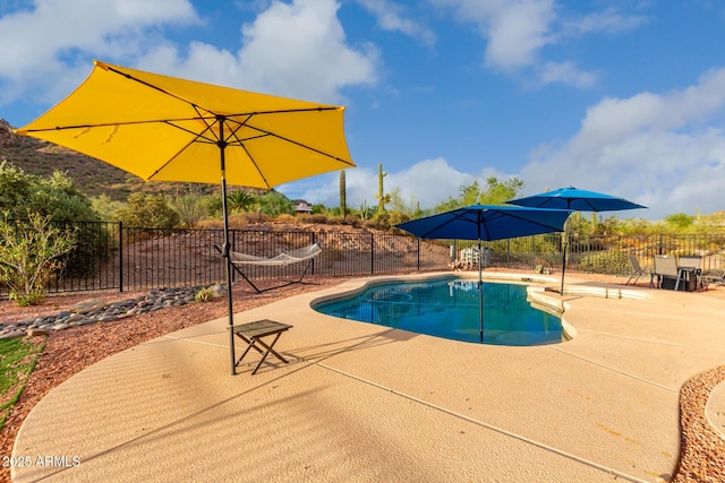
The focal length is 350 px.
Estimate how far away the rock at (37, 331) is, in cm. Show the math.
Edges: (26, 333), (50, 330)
True size ≈ 28.9 cm
Size in pixels = √((50 − 26)² + (333 − 330)²) = 24 px
Distance = focal length × true size ÷ size in pixels = 350 × 28.9 ÷ 24 = 421.5 cm
